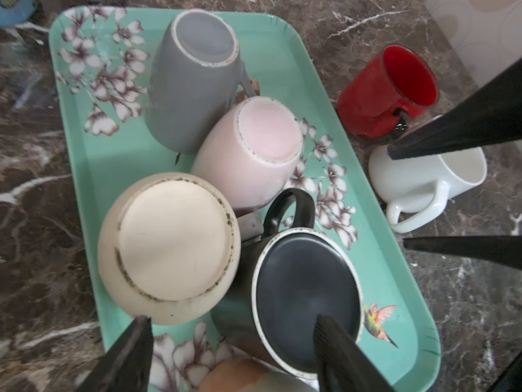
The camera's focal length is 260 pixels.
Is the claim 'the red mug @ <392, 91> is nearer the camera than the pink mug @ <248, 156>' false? Yes
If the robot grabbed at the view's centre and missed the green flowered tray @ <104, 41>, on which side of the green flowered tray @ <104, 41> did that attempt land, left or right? Right
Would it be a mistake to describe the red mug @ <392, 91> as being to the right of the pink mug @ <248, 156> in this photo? No
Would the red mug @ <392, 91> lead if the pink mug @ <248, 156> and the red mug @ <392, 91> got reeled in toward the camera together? No
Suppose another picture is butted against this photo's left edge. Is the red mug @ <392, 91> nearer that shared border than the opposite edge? No
